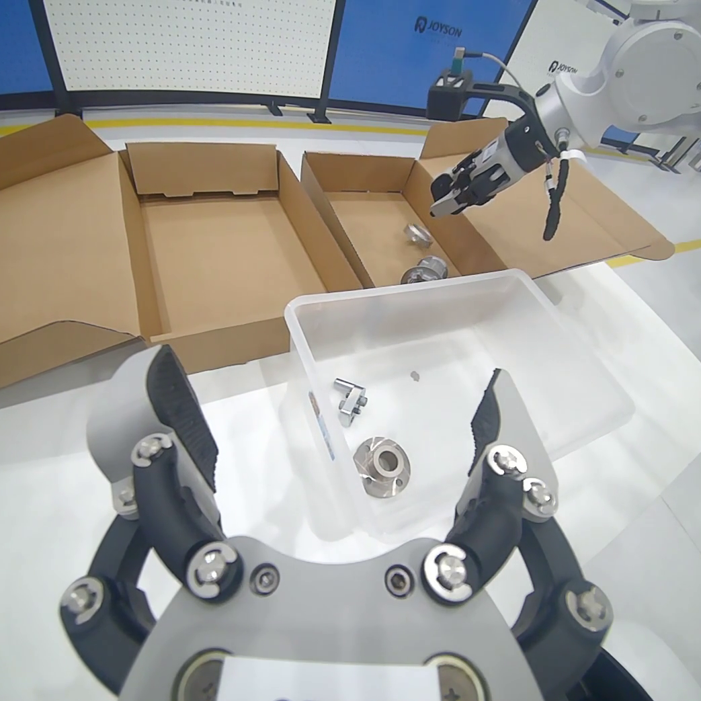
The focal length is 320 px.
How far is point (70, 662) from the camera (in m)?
0.201
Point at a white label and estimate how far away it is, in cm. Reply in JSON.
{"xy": [252, 683], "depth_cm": 4.7}
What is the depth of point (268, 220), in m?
0.482
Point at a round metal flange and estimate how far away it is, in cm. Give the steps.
Position in the image: (380, 462)
Edges: (372, 437), (394, 494)
Size in pixels = √((394 - 372)² + (494 - 437)²) = 61 px
Real size ≈ 5.6 cm
Distance from the camera = focal length · real size / size in pixels = 320 · 5.6 / 61 = 29.4 cm
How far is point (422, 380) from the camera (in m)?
0.381
